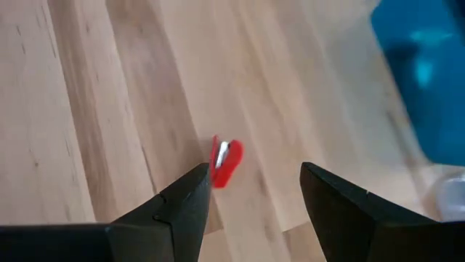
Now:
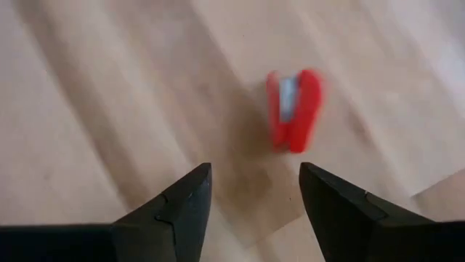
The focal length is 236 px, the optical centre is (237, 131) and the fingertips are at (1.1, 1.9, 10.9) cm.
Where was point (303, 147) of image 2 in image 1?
[224, 185]
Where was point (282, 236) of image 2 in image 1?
[207, 242]
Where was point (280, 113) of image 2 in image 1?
[216, 162]
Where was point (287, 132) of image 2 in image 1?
[216, 175]
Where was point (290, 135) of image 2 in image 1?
[218, 177]
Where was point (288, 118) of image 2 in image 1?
[219, 167]
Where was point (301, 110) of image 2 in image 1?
[226, 164]
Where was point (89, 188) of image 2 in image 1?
[66, 181]
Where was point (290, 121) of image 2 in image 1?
[219, 168]
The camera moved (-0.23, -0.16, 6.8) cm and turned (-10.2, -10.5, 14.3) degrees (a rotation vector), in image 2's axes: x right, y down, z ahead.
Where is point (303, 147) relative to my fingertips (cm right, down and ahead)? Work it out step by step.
In image 1: (224, 185)
Lens distortion: small
With the camera's turn undone = (224, 185) rotated by (10.2, 10.5, -14.3) degrees = (275, 139)
Parallax in x = 275 - 303 = -28 px
Pixels from centre = 275 - 237 = 38 px
Depth = (focal length × move right - pixels from centre × move ahead) / parallax = (236 × (-0.23) - 38 × 6.8) / (-28) = (-54.28 - 258.4) / (-28) = -312.68 / (-28) = 11.2 cm
Right of the camera = (x - centre x) × depth / focal length = (303 - 237) × 11.2 / 236 = 3.1 cm
Down from the camera = (y - centre y) × depth / focal length = (147 - 131) × 11.2 / 236 = 0.8 cm
From the fingertips = (right, down, depth) - fingertips = (3.1, 0.8, 11.2) - (1.1, 1.9, 10.9) = (2.0, -1.1, 0.3) cm
Between the fingers? maybe
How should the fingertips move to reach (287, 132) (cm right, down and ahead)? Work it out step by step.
In image 1: (216, 175)
Lens distortion: small
With the camera's turn undone = (216, 175) rotated by (10.2, 10.5, -14.3) degrees = (265, 131)
Parallax in x = 265 - 287 = -22 px
Pixels from centre = 265 - 237 = 28 px
Depth = (focal length × move right - pixels from centre × move ahead) / parallax = (236 × (-0.23) - 28 × 6.8) / (-22) = (-54.28 - 190.4) / (-22) = -244.68 / (-22) = 11.1 cm
Right of the camera = (x - centre x) × depth / focal length = (287 - 237) × 11.1 / 236 = 2.4 cm
Down from the camera = (y - centre y) × depth / focal length = (132 - 131) × 11.1 / 236 = 0.0 cm
From the fingertips = (right, down, depth) - fingertips = (2.4, 0.0, 11.1) - (1.1, 1.9, 10.9) = (1.3, -1.9, 0.2) cm
Between the fingers? maybe
